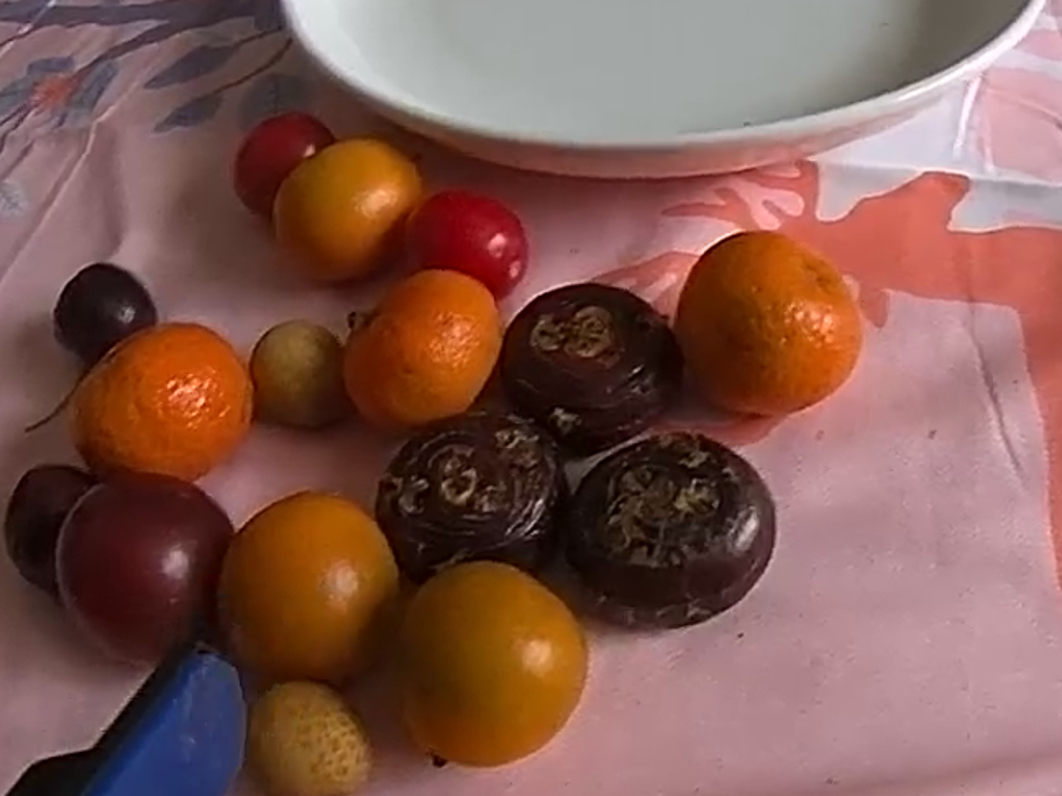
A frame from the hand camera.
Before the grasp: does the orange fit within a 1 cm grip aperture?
no
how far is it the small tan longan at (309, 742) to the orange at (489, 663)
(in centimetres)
3.8 cm
